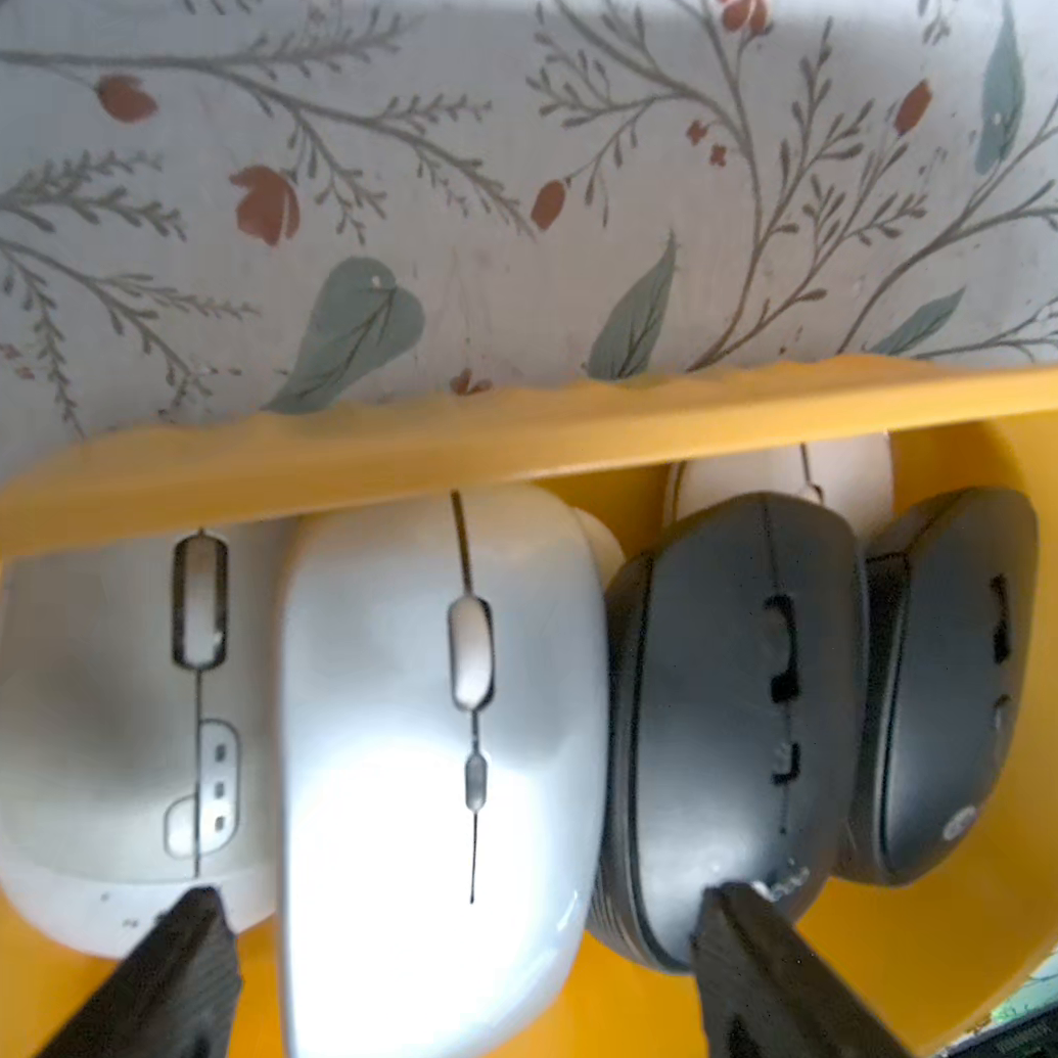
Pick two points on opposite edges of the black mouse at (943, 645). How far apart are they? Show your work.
Real size ~ 8.0 cm
Endpoints: (925, 872), (956, 491)
Apparent size = sqrt((956 - 925)**2 + (872 - 491)**2) = 382 px
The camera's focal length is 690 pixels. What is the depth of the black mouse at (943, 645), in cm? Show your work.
Distance from the camera = focal length * real size / apparent size = 690 * 8.0 / 382 = 14.5 cm
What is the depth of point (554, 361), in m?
0.142
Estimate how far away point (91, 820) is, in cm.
10.0
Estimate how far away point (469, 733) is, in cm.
9.6
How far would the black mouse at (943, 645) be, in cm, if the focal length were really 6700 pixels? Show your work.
Distance from the camera = focal length * real size / apparent size = 6700 * 8.0 / 382 = 140.3 cm
